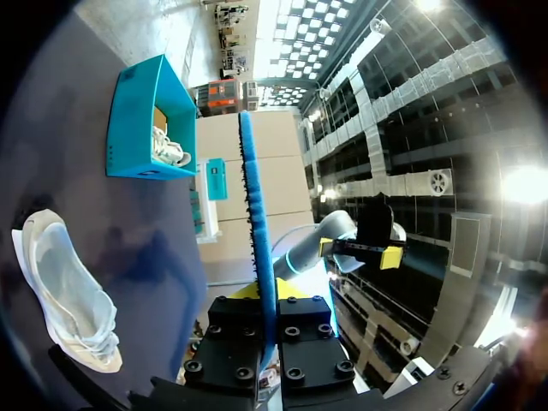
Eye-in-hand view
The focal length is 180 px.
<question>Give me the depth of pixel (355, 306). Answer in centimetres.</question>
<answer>Roughly 509.3 centimetres.</answer>
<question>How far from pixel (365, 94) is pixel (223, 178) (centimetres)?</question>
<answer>Just about 449.9 centimetres.</answer>
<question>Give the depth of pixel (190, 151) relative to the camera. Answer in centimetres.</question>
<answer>Its depth is about 62.9 centimetres.</answer>
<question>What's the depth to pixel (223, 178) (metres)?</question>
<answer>Around 1.773 metres.</answer>
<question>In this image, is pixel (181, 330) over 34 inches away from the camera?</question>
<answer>no</answer>
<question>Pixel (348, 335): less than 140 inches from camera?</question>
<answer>no</answer>
